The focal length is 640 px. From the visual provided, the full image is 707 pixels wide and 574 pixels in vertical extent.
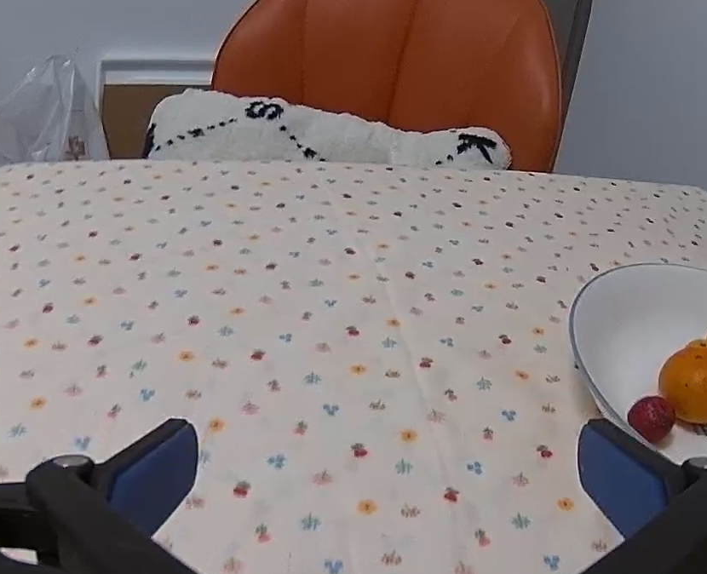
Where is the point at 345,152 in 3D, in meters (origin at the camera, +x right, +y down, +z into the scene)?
(-0.011, -0.165, 0.772)

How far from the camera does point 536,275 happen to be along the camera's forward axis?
417 millimetres

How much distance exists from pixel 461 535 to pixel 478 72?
674mm

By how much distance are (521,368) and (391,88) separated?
24.13 inches

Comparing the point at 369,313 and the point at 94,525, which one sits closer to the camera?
the point at 94,525

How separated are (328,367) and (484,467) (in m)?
0.095

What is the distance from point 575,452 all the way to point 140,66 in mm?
1630

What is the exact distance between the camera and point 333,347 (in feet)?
1.108

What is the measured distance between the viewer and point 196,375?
12.10 inches

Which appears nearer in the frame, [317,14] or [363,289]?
[363,289]

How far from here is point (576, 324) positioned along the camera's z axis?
1.017ft

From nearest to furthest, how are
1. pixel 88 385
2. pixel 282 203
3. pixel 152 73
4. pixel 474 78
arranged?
1. pixel 88 385
2. pixel 282 203
3. pixel 474 78
4. pixel 152 73

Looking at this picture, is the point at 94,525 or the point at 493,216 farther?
the point at 493,216

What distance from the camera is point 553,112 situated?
72.3 cm

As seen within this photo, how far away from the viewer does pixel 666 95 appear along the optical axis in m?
1.340

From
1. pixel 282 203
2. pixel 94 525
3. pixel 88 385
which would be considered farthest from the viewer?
pixel 282 203

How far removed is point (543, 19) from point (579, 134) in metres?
1.110

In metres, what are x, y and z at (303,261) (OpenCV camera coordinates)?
(-0.032, -0.017, 0.407)

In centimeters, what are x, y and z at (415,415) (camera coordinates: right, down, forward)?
(2.9, 6.2, 30.0)

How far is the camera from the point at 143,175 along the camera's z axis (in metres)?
0.493

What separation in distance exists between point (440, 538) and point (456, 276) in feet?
0.668

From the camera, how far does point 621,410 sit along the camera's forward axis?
0.985ft

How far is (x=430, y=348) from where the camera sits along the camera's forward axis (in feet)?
1.124
